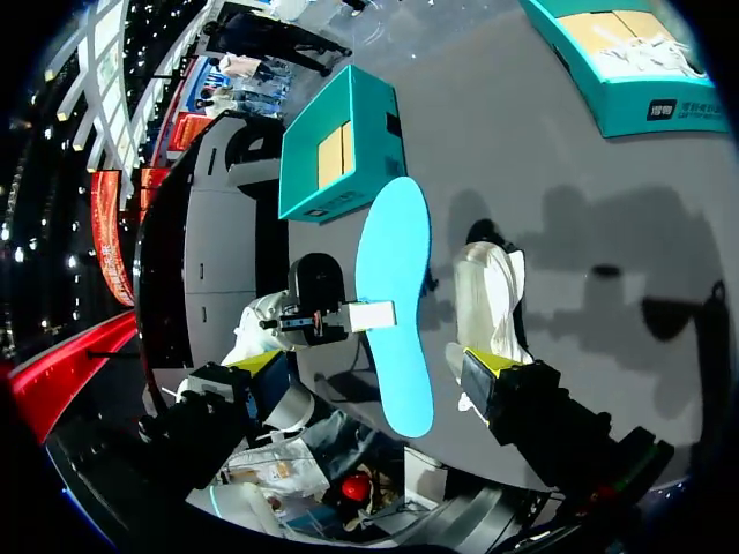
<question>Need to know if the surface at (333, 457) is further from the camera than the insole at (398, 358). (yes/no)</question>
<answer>yes</answer>
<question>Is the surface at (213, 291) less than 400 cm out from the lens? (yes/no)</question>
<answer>yes</answer>
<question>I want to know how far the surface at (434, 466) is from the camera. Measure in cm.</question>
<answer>~67.0 cm</answer>
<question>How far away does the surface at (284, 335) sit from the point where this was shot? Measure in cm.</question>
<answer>~32.6 cm</answer>
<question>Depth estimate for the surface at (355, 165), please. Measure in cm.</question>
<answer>~39.7 cm</answer>
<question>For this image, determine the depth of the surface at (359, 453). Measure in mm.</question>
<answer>~1165 mm</answer>
